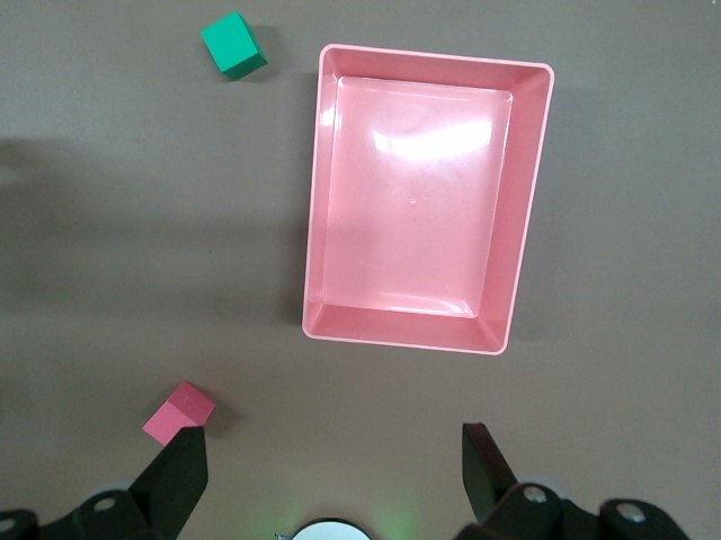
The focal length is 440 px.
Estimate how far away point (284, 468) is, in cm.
67.7
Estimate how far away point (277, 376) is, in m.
0.639
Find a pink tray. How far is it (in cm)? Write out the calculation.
Location: (524, 215)
Edge pixels: (410, 346), (438, 55)
Size in the image = √((438 - 410)² + (346 - 55)²) = 292 px
Physical size ≈ 32.6 cm
Depth = focal length × physical size / size in the image = 440 × 32.6 / 292 = 49.1 cm
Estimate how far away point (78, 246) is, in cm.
59.9
